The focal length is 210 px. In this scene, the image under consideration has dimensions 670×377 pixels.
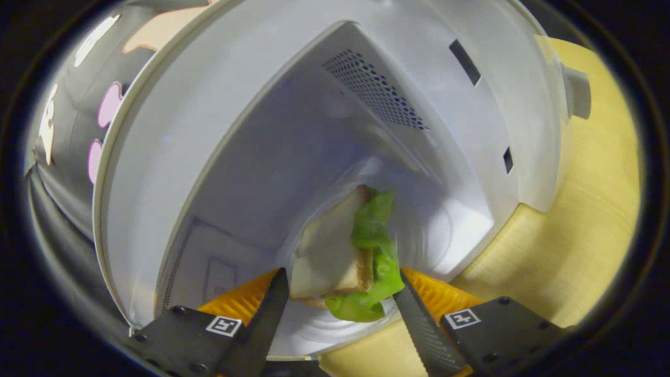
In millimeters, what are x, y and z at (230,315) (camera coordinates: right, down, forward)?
(-52, 72, 74)

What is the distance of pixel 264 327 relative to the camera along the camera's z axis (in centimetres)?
7.9

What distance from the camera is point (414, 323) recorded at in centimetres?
8.3

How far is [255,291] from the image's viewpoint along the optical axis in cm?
10.4

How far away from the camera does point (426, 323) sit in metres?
0.070

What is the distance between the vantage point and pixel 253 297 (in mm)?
96

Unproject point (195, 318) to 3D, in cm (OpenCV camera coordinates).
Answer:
(-6.4, 6.8, 6.0)

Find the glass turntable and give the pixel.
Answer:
(436, 231)

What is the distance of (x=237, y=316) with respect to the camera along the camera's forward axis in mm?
76

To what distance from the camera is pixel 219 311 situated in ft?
0.250

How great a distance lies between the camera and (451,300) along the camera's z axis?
8.3 centimetres
